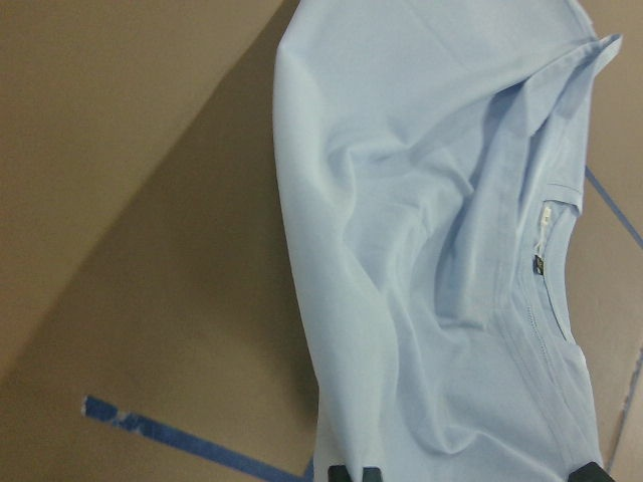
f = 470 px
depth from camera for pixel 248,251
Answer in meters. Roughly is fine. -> 0.31m, roughly.
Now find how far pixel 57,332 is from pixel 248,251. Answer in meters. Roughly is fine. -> Close to 0.12m.
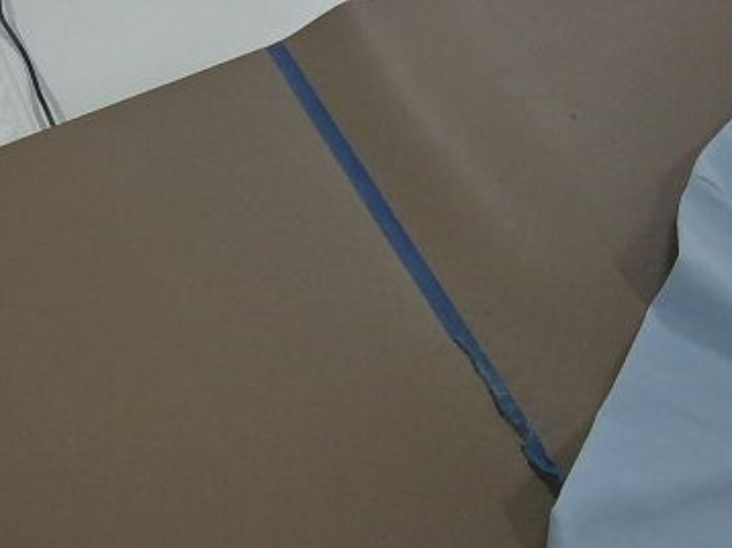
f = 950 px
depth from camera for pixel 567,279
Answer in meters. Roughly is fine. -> 0.47m, roughly.
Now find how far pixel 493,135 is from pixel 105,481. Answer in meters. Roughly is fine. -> Close to 0.26m.
